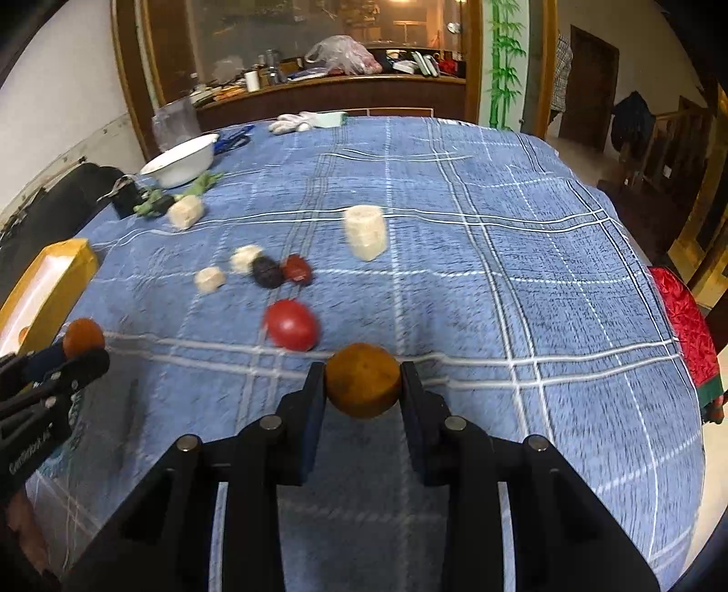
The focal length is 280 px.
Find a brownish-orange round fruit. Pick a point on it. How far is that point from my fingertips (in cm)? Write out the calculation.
Where the fingertips would meet: pixel (362, 377), depth ~ 12.9 cm
Brownish-orange round fruit: pixel (363, 380), depth ~ 10.0 cm
Ahead = object depth - fingertip depth = 10.0 - 12.9 = -2.9 cm
Right of the fingertips ~ 0.0 cm
Down from the fingertips ~ -0.7 cm
Straight-line distance = sqrt(ahead**2 + right**2 + down**2) = sqrt((-2.9)**2 + 0.0**2 + (-0.7)**2) = 3.0 cm
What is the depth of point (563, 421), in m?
0.10
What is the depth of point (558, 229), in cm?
20.5
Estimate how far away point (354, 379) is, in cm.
10.1
